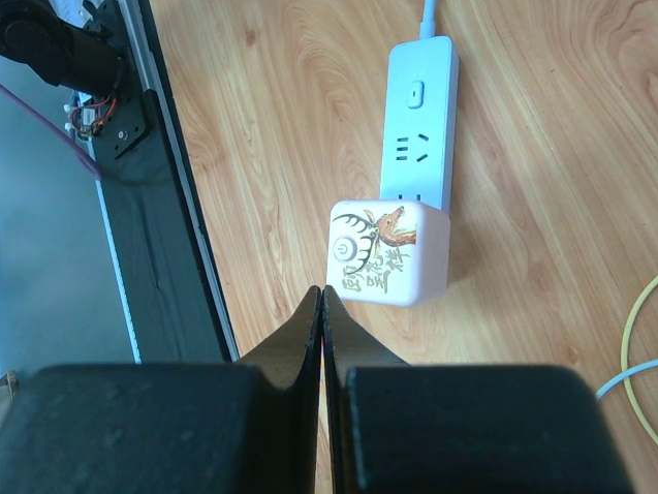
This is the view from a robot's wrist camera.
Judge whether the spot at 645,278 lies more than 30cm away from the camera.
No
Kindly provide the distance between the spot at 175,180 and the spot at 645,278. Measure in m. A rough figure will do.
I'd say 0.40m.
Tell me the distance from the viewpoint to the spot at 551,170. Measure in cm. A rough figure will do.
Somewhere near 25cm.
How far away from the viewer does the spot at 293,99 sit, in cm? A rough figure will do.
The camera is 35cm from the spot at 293,99.
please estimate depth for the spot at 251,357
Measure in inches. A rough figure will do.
Maybe 3in.
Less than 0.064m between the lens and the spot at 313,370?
No
